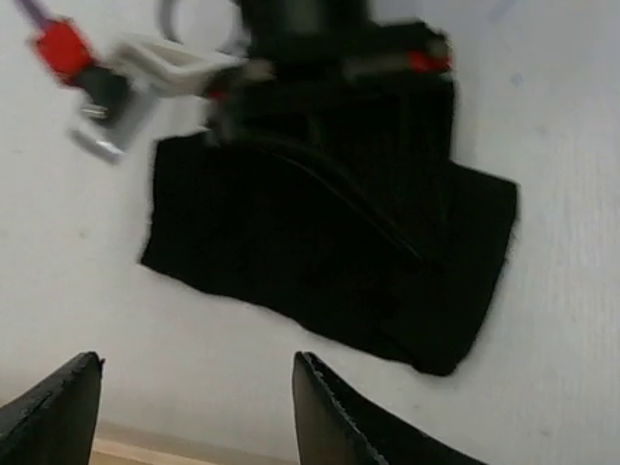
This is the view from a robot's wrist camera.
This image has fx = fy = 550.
Tell me the gap between the fingertips and the black cloth seen at column 247, row 227. Report lengths in inches. Roughly is fine. Tell me briefly.

7 inches from the fingertips.

